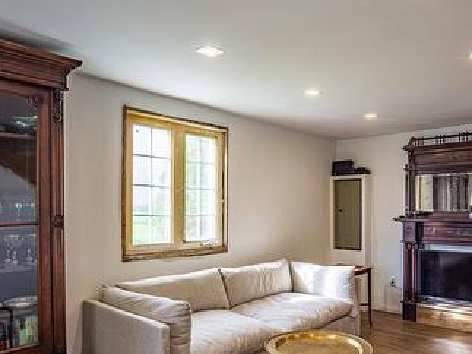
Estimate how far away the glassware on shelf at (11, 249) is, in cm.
244.5
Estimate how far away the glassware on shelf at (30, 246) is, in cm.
247.7
